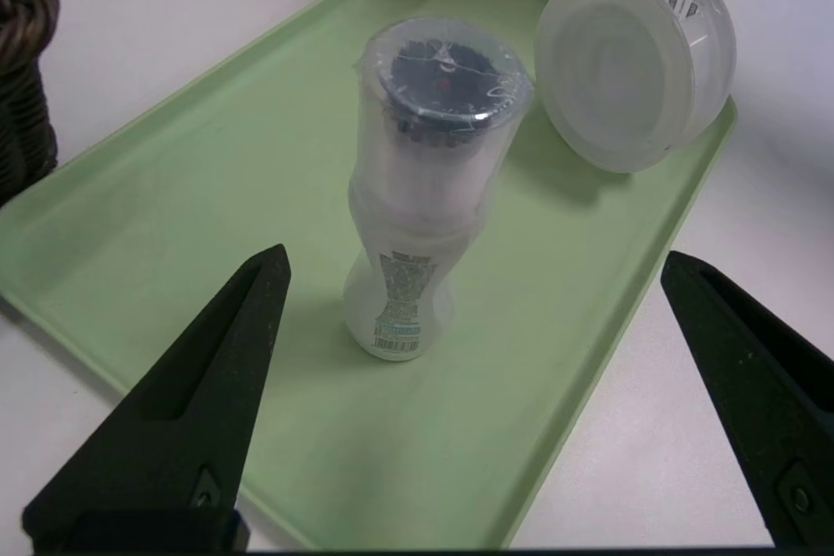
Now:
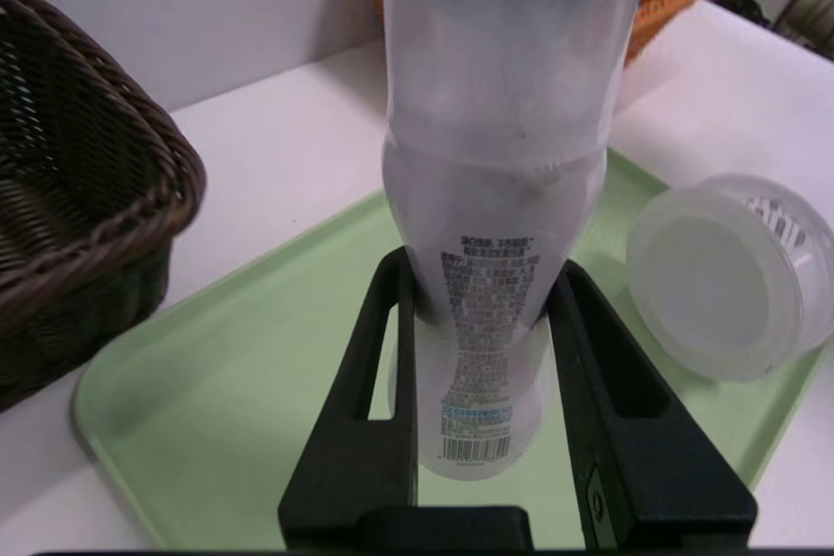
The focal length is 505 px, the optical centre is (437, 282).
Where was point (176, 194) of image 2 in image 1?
[23, 7]
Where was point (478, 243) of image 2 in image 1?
moved
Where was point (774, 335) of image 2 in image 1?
[671, 112]
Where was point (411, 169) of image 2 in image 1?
moved
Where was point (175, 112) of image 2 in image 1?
out of view
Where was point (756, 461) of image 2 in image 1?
[663, 241]
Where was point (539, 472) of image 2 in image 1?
[467, 274]
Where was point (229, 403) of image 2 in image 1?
[152, 251]
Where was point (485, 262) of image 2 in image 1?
moved
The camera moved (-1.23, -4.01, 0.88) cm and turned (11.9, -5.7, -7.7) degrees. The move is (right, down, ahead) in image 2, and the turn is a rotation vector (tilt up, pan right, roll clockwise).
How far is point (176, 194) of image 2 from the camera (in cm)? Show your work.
Same point in image 1: (23, 7)
Lens distortion: small
With the camera's turn undone = (23, 7) rotated by (-11.9, 5.7, 7.7) degrees = (159, 103)
Disparity in y = 103 - 194 = -91 px
Pixels from centre = 103 - 282 = -179 px
Depth = (focal length · move down - pixels from centre · move ahead) / disparity = (505 · (-4.01) - (-179) · 0.88) / (-91) = (-2025.05 - (-157.52)) / (-91) = -1867.53 / (-91) = 20.5 cm
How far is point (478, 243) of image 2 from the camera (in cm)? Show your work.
Same point in image 1: it moved, so can't triangulate
Depth by eye ≈ 11.6 cm
